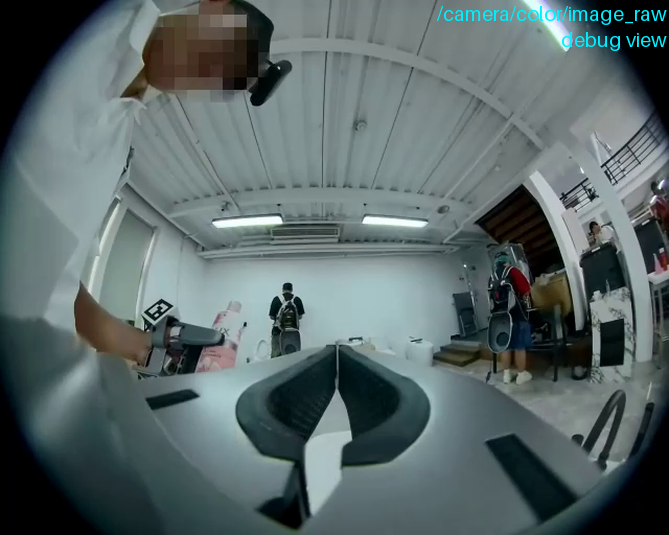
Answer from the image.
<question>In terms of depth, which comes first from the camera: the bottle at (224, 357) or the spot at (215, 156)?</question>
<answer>the bottle at (224, 357)</answer>
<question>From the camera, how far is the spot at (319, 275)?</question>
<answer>3.49 m</answer>
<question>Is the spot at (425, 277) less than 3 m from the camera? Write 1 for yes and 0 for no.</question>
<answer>0</answer>
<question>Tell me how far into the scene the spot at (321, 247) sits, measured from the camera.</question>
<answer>3.17 m</answer>
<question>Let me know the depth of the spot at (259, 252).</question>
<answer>3.10 m</answer>
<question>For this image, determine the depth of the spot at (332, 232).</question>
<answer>2.94 m</answer>
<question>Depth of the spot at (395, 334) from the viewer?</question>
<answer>3.23 m</answer>
